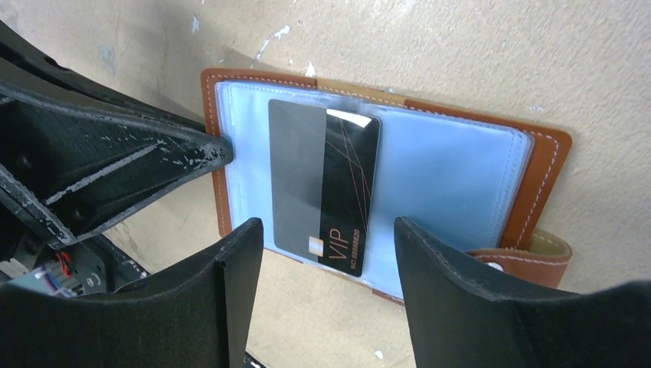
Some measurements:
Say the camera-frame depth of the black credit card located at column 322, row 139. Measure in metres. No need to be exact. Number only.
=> 0.15
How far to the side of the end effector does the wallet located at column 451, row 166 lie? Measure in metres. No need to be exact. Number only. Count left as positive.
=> -0.05
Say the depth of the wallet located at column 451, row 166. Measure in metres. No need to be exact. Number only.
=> 0.13
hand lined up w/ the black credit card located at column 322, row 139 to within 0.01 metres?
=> No
